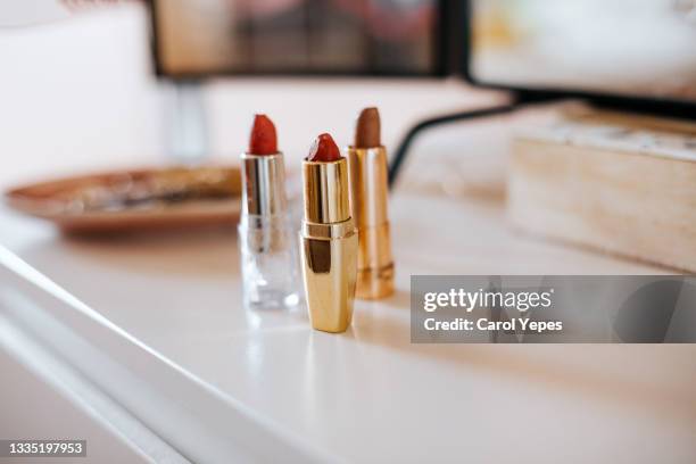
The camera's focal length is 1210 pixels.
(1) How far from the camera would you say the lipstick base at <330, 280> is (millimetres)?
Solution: 456 millimetres, roughly.
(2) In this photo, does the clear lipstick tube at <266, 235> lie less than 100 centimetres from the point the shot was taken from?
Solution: yes
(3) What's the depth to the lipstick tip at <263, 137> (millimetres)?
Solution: Looks like 472 millimetres.
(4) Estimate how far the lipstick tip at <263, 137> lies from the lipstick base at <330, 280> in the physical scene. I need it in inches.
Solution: I'd say 2.5 inches.
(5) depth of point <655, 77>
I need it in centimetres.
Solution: Its depth is about 53.0 centimetres.
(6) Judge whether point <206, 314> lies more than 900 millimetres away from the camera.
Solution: no
